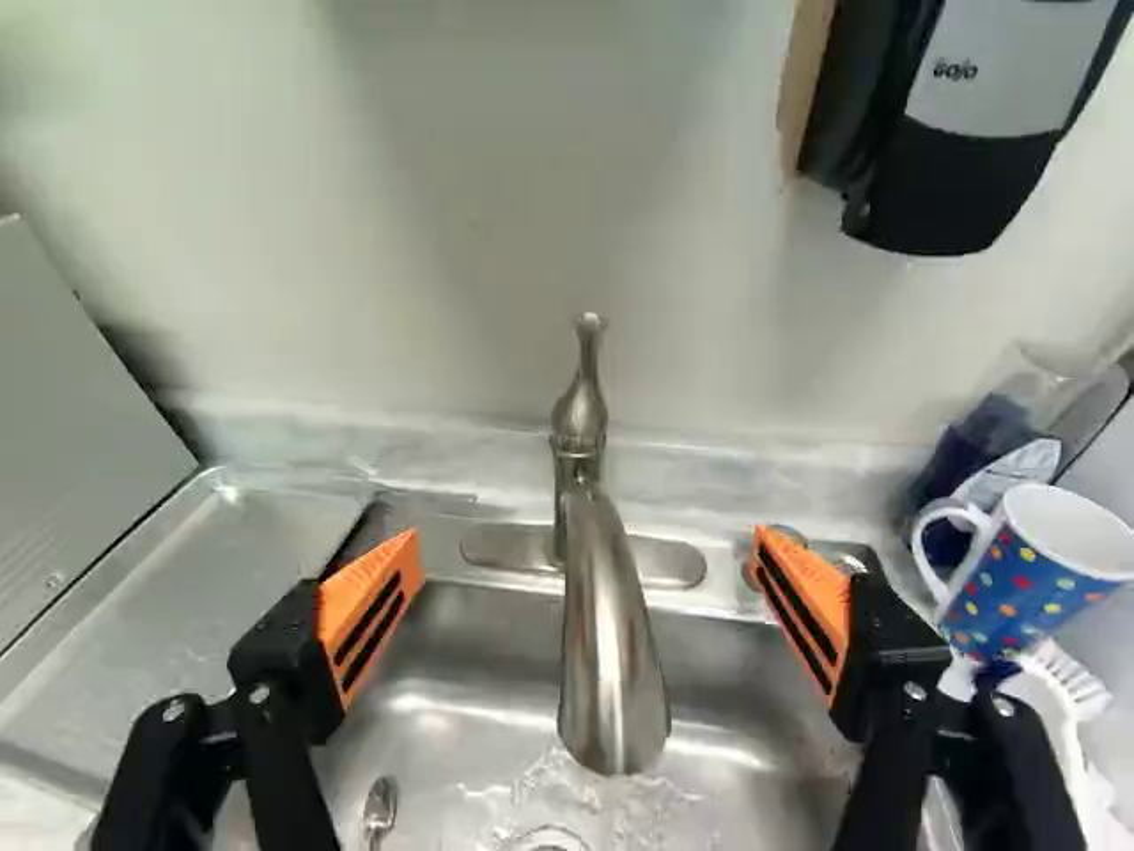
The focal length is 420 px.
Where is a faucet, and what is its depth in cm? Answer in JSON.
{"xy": [610, 665], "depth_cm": 18.2}
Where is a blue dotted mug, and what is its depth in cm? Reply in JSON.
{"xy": [1037, 568], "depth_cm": 28.8}
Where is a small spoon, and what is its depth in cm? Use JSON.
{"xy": [381, 807], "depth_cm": 44.8}
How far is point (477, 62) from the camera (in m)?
0.29
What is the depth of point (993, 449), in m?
0.33
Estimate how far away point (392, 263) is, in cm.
38.6
